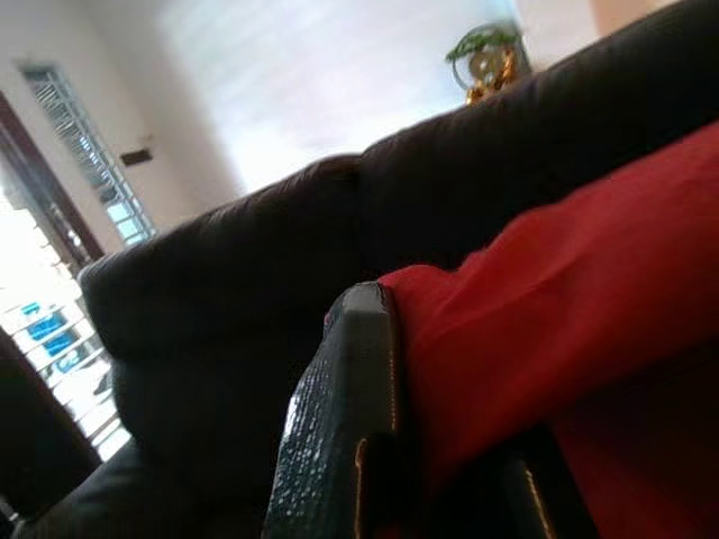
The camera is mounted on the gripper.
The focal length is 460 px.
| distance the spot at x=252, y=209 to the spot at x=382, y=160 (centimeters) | 24.0 |
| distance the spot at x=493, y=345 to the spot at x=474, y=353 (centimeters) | 0.3 |
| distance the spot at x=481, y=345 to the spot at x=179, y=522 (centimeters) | 93.6 |
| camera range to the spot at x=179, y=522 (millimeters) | 803 |
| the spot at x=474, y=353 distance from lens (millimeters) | 62 |
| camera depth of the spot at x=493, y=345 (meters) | 0.062 |
